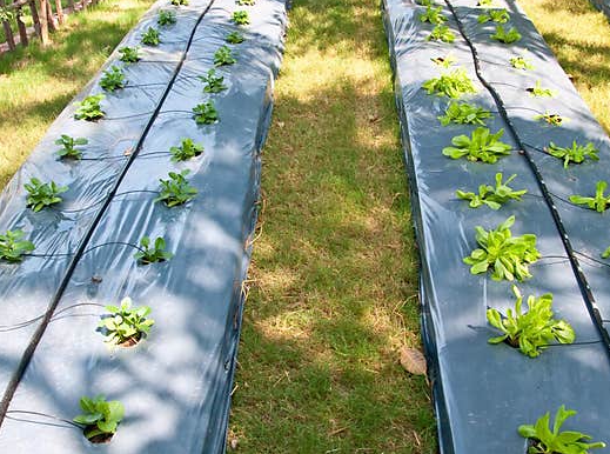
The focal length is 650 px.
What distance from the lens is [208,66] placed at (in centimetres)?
533

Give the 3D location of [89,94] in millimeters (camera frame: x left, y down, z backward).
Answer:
(1554, -948, -4814)

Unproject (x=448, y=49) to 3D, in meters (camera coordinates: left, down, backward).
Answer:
(-1.22, -1.50, -5.69)

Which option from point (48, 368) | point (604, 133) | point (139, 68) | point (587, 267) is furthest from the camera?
point (139, 68)

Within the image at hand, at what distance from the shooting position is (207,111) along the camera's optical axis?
4.42 metres

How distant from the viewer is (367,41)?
6.41 m

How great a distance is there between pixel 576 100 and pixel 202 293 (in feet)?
11.0

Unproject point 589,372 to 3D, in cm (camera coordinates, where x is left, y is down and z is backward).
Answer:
(-111, 57, -250)

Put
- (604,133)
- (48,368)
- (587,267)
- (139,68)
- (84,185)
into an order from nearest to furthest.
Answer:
(48,368) < (587,267) < (84,185) < (604,133) < (139,68)

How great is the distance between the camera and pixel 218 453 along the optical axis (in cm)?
239

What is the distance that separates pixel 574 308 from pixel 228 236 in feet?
5.51

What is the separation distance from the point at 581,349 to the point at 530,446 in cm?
57

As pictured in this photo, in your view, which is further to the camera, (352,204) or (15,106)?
(15,106)

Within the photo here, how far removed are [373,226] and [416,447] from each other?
1534 mm

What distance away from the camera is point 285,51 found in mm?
6187

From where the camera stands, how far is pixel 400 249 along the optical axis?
3.57 meters

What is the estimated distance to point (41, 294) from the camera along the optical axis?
2.90m

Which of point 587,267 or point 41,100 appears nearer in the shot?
point 587,267

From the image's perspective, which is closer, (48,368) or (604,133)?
(48,368)

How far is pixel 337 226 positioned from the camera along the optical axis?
12.4 feet

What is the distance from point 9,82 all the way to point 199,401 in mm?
4047

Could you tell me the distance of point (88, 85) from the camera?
16.5ft

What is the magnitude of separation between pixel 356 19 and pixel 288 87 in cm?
199
